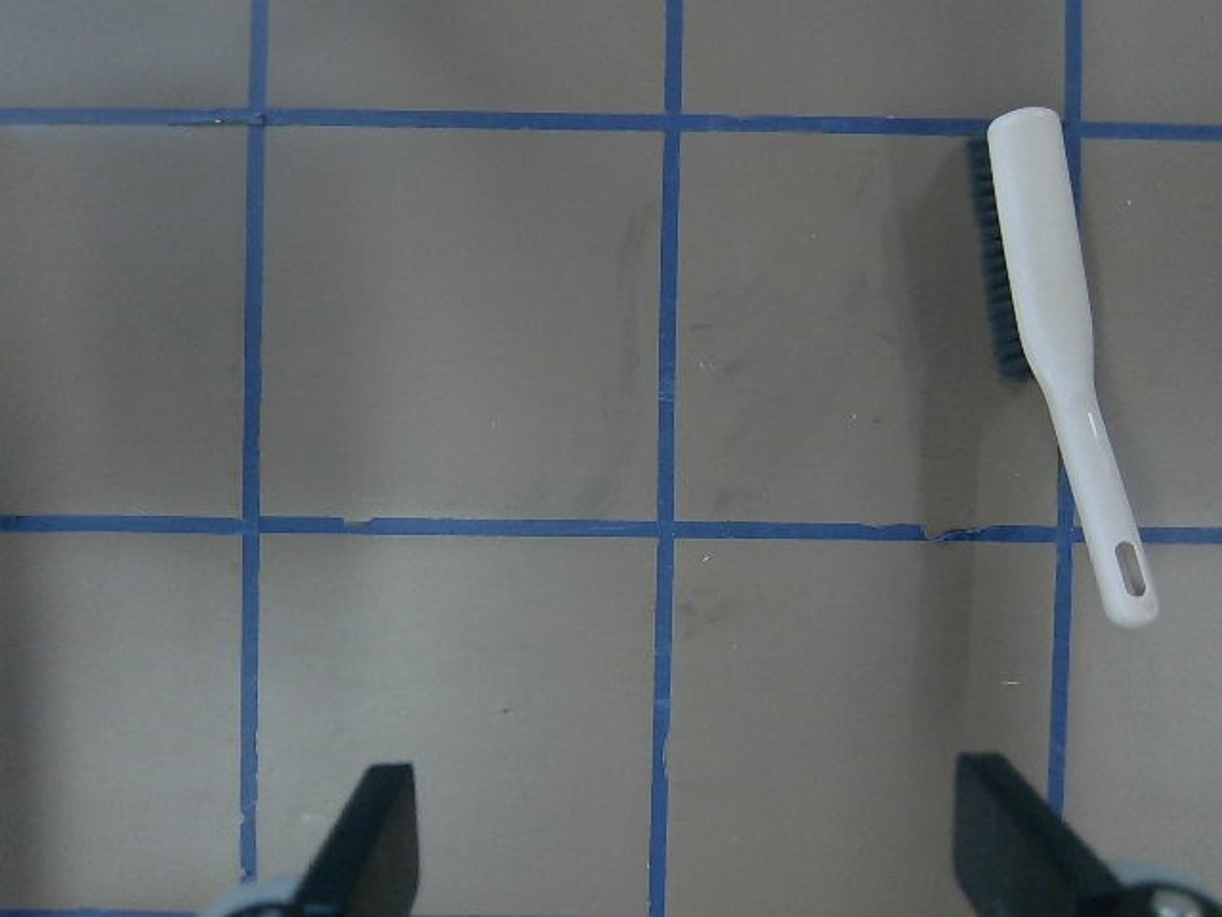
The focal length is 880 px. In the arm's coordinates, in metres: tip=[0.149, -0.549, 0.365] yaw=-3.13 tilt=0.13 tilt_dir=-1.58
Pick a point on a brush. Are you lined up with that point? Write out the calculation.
Brush: at (1024, 199)
Where the gripper would land: (636, 577)
Offset right in the image ≈ 0.208 m
Offset up in the image ≈ 0.205 m
Image right, in the arm's axes = (cos(yaw), sin(yaw)) = (cos(-3.13), sin(-3.13)) = (-1.000, -0.012)
Image up, in the arm's axes = (-sin(yaw), cos(yaw)) = (0.012, -1.000)
Move = offset right × image right + offset up × image up = 0.208 × (-1.000, -0.012) + 0.205 × (0.012, -1.000) = (-0.206, -0.207) m
Goal = tip + move = (0.149, -0.549) + (-0.206, -0.207) = (-0.057, -0.756) m
Length of the move = √((-0.206)² + (-0.207)²) = 0.292 m
Lined up (within 0.02 m)? 0.292 ≥ 0.02, so no
